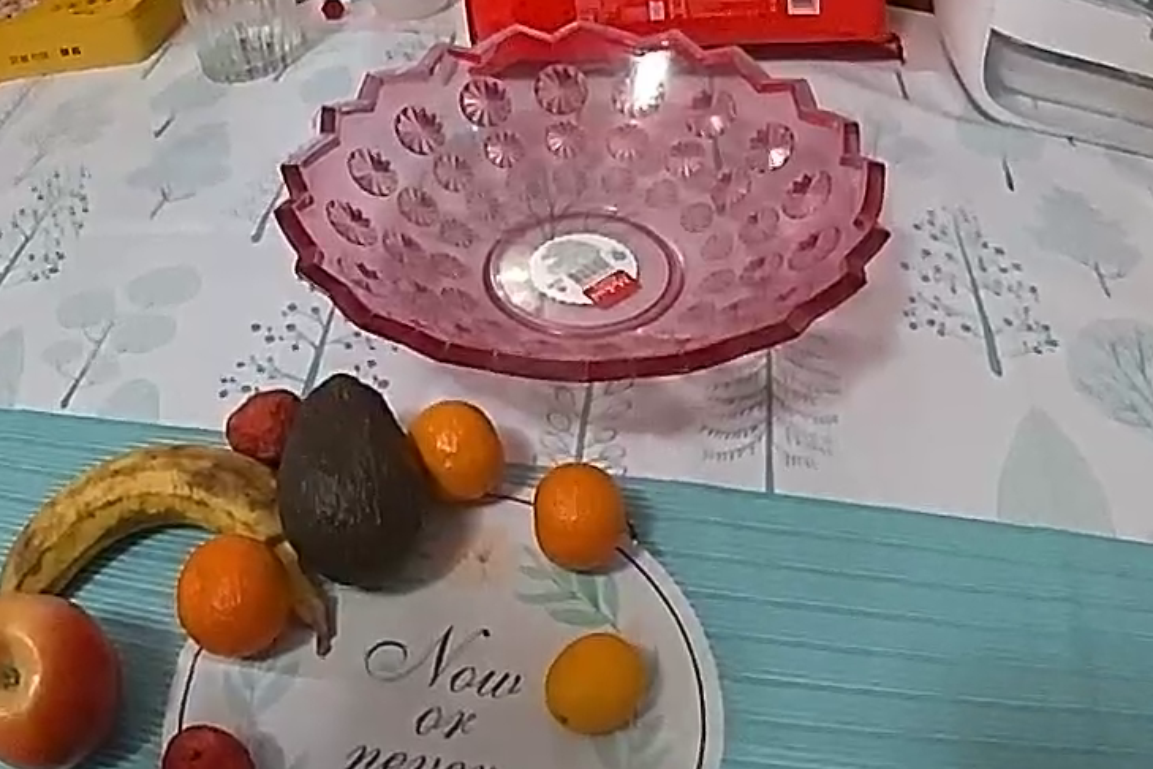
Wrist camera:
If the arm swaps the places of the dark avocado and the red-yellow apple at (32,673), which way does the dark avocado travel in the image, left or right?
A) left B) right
A

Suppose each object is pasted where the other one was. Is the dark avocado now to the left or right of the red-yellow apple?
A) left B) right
A

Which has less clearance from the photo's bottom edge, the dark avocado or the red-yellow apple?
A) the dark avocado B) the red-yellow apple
B

